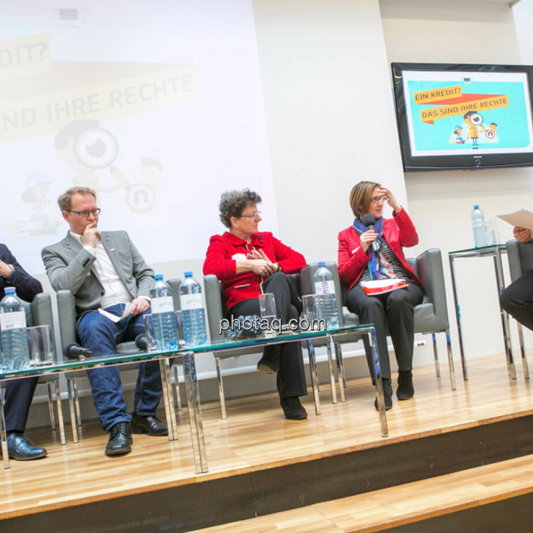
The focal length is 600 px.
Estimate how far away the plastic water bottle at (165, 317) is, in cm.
213.9
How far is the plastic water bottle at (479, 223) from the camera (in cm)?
347.7
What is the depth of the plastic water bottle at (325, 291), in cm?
239.6
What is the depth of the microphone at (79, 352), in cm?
248.4
